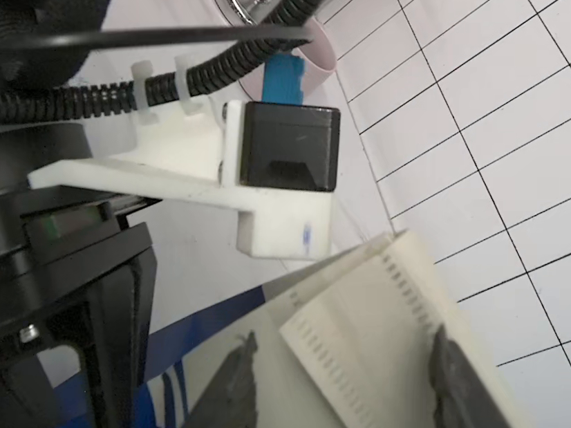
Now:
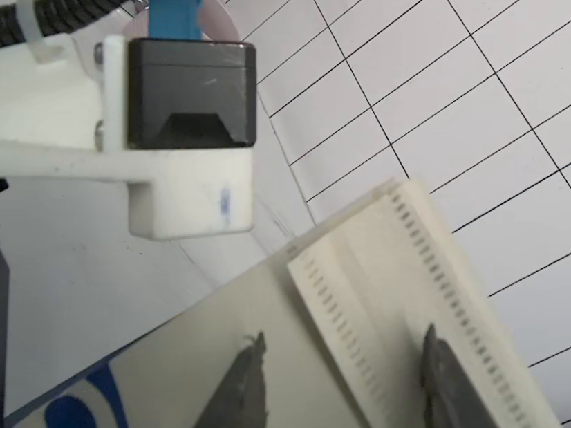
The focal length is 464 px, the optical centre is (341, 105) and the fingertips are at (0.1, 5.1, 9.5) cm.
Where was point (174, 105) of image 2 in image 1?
[274, 154]
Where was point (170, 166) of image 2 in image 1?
[268, 201]
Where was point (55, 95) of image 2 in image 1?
[195, 138]
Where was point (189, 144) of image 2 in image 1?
[283, 185]
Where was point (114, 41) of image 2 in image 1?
[235, 104]
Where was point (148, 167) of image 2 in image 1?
[253, 200]
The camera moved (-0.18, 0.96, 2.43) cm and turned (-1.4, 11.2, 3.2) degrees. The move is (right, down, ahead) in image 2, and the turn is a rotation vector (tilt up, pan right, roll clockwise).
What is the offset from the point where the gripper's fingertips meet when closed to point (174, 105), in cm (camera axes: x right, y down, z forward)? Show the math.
Match in image 1: (274, 154)
Lens distortion: small, but non-square pixels can throw off triangulation
Depth by eye: about 11.6 cm
Right of the camera = (x - centre x) * depth / focal length = (174 - 341) * 11.6 / 464 = -4.2 cm
Down from the camera = (y - centre y) * depth / focal length = (105 - 105) * 11.6 / 464 = 0.0 cm
From the fingertips = (right, down, depth) - fingertips = (-4.2, 0.0, 11.6) - (0.1, 5.1, 9.5) = (-4.3, -5.1, 2.1) cm
Is that point where the fingertips would close? no
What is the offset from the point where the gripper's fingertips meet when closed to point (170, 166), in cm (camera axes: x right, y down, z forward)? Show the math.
Match in image 1: (268, 201)
Lens distortion: small, but non-square pixels can throw off triangulation
Depth by eye: about 11.5 cm
Right of the camera = (x - centre x) * depth / focal length = (170 - 341) * 11.5 / 464 = -4.2 cm
Down from the camera = (y - centre y) * depth / focal length = (166 - 105) * 11.5 / 464 = 1.5 cm
From the fingertips = (right, down, depth) - fingertips = (-4.2, 1.5, 11.5) - (0.1, 5.1, 9.5) = (-4.3, -3.6, 2.0) cm
Is that point where the fingertips would close? no
